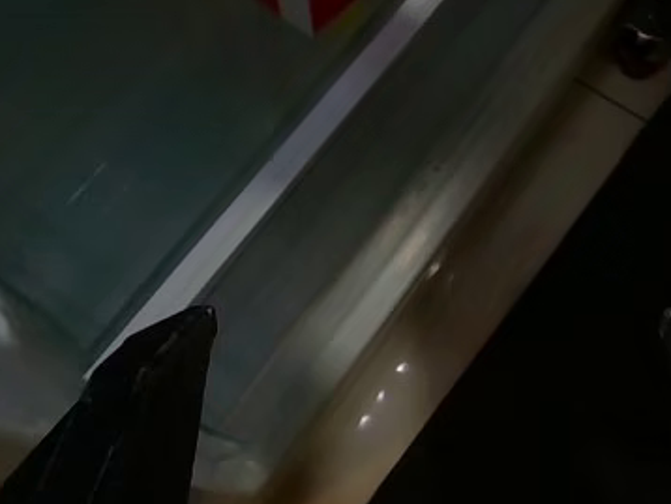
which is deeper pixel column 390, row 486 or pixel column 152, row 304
pixel column 390, row 486
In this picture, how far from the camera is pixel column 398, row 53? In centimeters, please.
34.1 cm
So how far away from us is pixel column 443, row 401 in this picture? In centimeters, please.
68.2 cm
